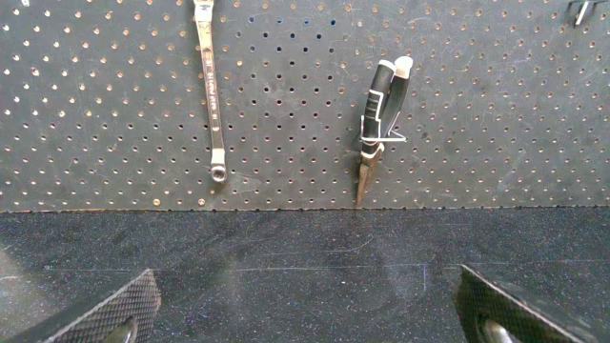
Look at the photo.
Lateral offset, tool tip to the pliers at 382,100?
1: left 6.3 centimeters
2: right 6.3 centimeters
2
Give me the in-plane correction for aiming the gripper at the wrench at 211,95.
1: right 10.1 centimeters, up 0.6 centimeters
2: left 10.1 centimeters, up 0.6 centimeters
2
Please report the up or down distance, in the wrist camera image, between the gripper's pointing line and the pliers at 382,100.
up 0.7 centimeters
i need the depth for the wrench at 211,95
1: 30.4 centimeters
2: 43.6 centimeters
1
